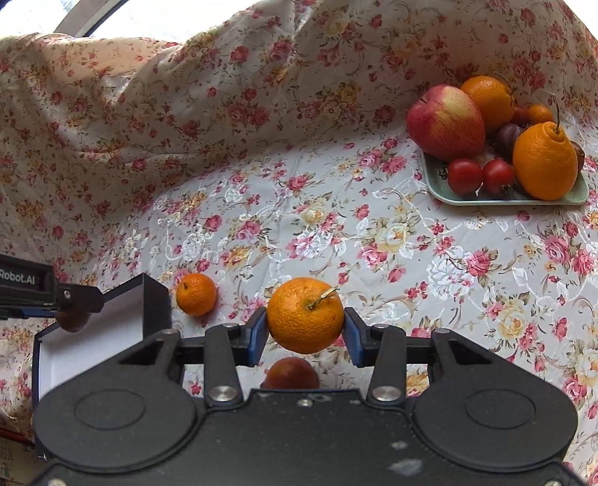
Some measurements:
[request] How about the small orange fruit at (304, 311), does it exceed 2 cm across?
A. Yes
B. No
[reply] A
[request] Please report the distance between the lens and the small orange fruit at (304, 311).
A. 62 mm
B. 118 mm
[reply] B
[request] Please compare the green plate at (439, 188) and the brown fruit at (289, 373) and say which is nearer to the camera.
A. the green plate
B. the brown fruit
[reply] B
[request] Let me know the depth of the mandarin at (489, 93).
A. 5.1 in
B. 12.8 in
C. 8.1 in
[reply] C
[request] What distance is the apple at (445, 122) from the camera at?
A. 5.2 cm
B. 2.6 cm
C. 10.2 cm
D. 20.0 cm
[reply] D
